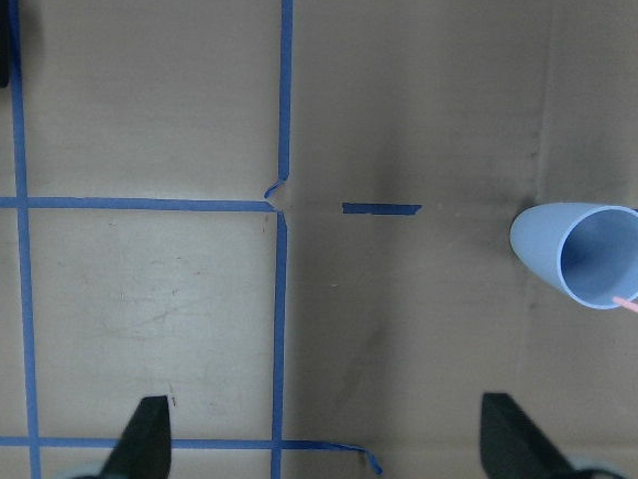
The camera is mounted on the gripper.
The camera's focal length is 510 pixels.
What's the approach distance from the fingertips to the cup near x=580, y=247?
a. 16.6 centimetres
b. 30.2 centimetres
b. 30.2 centimetres

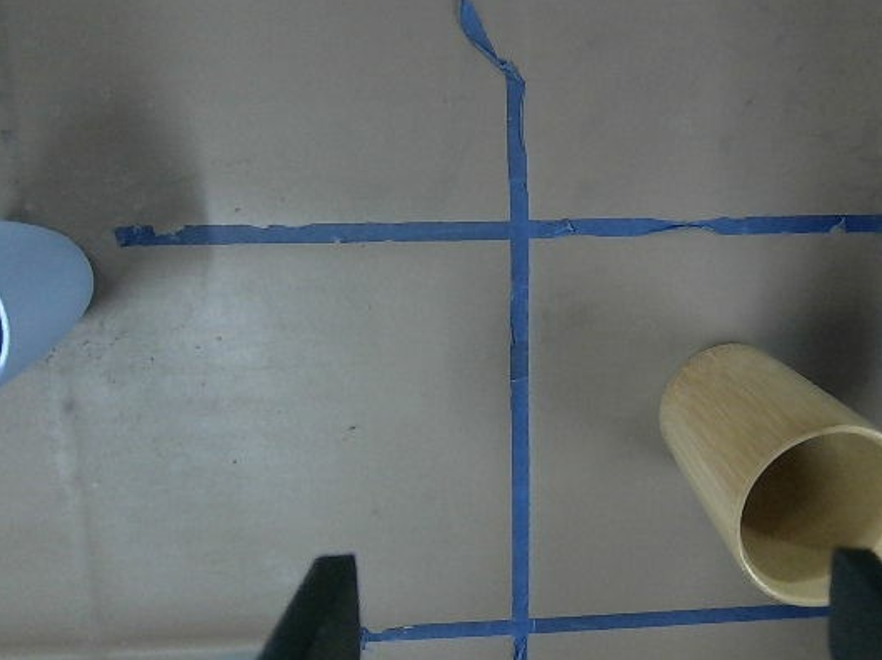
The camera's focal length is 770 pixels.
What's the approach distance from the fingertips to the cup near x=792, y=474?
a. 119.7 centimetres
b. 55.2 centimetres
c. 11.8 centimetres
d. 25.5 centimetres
d. 25.5 centimetres

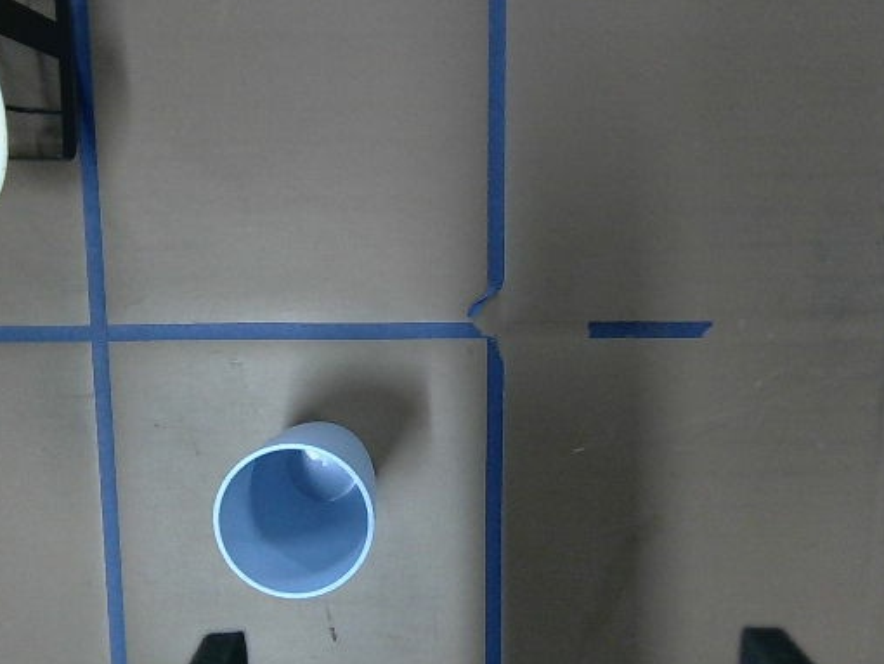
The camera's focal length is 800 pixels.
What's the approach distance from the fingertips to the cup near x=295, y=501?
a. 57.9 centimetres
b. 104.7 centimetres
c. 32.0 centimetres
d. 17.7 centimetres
c. 32.0 centimetres

